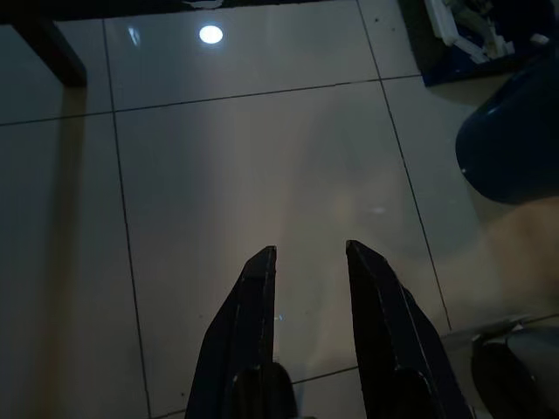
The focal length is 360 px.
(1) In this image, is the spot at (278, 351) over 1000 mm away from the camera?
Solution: no
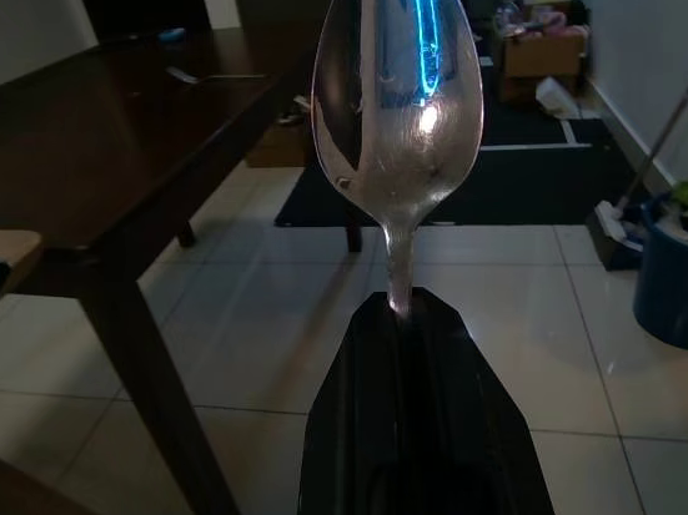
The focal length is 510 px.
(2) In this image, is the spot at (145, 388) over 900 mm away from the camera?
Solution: no
